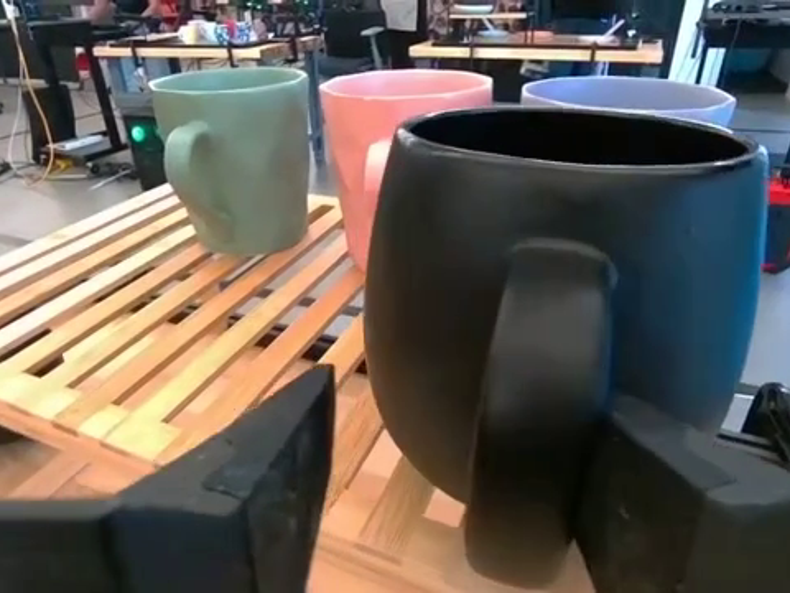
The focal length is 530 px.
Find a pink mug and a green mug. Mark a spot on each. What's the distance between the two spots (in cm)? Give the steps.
Pink mug: at (371, 99), depth ≈ 23.7 cm
Green mug: at (232, 109), depth ≈ 27.3 cm
Difference across the image ≈ 7.3 cm
Depth difference = 27.3 − 23.7 = 3.6 cm
Straight-line distance = √(difference across the image² + depth difference²) = √(7.3² + 3.6²) = 8.1 cm
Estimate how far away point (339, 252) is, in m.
0.322
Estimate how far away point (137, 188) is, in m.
3.339
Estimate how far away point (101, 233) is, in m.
0.367
